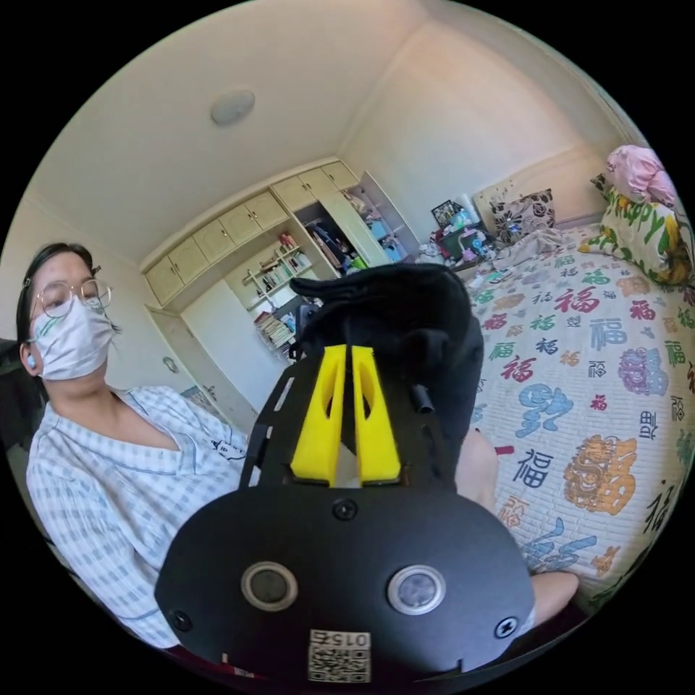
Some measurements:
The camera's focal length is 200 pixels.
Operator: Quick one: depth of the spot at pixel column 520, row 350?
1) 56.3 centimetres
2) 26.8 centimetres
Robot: 1
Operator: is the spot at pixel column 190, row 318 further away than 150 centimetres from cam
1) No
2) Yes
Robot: 2
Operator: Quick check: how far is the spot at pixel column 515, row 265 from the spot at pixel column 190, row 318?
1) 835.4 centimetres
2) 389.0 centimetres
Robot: 2
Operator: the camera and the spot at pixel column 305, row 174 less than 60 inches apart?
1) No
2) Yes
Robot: 1
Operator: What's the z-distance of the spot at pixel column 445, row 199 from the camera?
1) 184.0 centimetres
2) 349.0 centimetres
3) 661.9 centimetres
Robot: 1
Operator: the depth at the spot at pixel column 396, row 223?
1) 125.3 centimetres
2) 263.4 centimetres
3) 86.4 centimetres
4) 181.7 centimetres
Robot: 2
